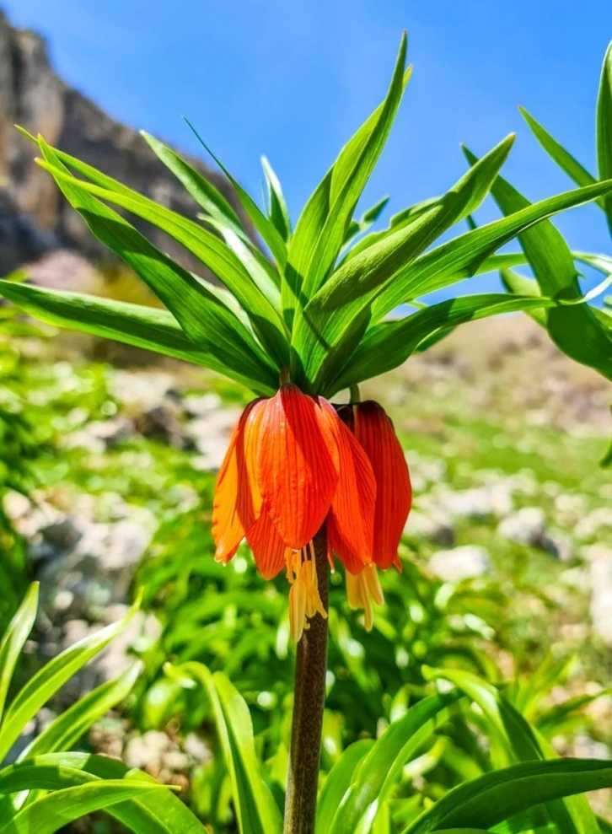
How far does the yellow stamen located at x=303, y=592 sit from the green leaf located at x=338, y=201? I need it in inches. Round it. Just the number. 5
From where this photo was taken, how far away is the yellow stamen located at x=303, y=592? I need it in inches. Round it. Just the number. 11
Is the green leaf located at x=338, y=201 more than 5.6 inches from where the picture was taken? yep
Could you work out the distance between the orange petal located at x=351, y=495 and point x=534, y=252? I need it in inches. Round it. Just the number. 4
Distance of the orange petal located at x=351, y=495 from the lens? I need it in inches. Round it. Just the number. 11
In the actual world, point x=296, y=437 is how far from point x=302, y=522? I need it in inches. Round it. Just the number. 1
How far away does point x=302, y=522 sit from the point where this was shot? I need it in inches. Round it. Just the number. 11
Depth of point x=534, y=252 from the viewer? I need it in inches. Round it. Just the number. 13
